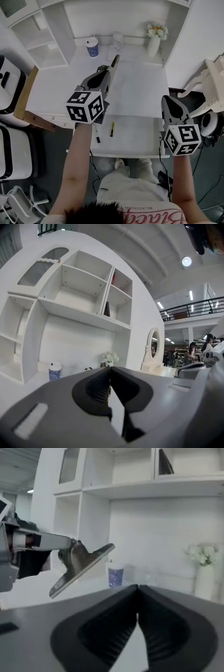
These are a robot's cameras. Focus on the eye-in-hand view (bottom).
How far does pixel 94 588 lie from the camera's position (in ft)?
2.467

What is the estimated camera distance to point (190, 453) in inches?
18.82

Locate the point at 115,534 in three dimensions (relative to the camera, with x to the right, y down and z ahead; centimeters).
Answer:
(2.1, -16.2, 88.2)

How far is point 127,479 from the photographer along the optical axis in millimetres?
744

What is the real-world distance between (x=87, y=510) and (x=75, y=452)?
0.367 meters

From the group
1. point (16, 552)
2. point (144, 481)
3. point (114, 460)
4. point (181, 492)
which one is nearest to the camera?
point (16, 552)

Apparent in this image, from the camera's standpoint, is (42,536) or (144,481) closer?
(42,536)

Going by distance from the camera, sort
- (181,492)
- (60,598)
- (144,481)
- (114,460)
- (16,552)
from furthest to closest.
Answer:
(114,460) → (60,598) → (181,492) → (144,481) → (16,552)

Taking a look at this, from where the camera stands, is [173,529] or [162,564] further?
[162,564]

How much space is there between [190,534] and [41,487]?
1.719 meters

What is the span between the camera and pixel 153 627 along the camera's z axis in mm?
96

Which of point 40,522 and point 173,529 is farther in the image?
point 40,522

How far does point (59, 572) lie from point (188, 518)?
33.13 inches

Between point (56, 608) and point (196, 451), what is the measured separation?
819mm

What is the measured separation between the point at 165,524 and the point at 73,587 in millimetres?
588

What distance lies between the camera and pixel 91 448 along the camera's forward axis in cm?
60.7

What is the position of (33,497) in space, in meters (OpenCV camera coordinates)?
(-1.095, -0.760, 1.631)

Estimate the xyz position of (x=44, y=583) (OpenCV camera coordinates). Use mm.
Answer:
(-371, 140, 762)

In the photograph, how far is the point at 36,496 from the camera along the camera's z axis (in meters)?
1.562

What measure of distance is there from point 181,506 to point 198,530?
0.149 m

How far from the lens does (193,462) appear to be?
48.6cm

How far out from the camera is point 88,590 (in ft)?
2.367

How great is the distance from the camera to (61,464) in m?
0.739
